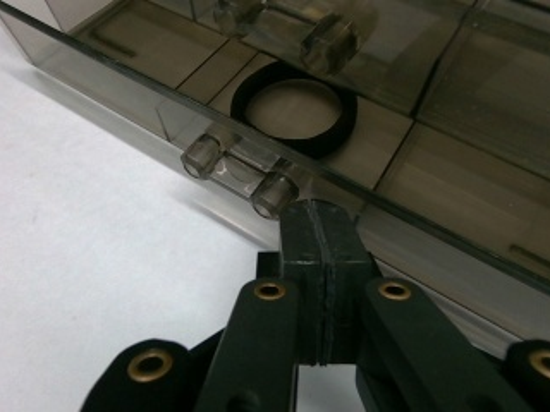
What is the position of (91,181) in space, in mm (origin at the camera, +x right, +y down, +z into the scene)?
(-64, -9, 130)

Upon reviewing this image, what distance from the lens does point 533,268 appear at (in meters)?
0.112

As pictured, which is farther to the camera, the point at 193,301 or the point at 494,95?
the point at 193,301

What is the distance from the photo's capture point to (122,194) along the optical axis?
0.417ft

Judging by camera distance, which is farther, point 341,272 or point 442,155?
point 442,155

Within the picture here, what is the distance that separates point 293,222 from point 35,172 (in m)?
0.101

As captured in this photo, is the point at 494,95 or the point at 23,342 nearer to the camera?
the point at 494,95

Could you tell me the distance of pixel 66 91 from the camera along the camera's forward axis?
0.494 feet

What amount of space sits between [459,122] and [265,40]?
0.050 metres

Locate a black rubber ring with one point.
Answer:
(294, 107)

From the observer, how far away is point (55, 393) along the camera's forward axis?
0.320 ft

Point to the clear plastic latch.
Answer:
[241,170]

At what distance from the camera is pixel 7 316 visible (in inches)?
4.24

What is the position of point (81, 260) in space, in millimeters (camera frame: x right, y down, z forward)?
(-60, 17, 116)

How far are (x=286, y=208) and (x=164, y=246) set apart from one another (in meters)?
0.047

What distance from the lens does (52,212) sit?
0.408 ft

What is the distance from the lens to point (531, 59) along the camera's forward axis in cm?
6.8

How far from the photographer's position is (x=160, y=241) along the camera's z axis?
119 millimetres

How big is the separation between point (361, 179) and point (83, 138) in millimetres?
103
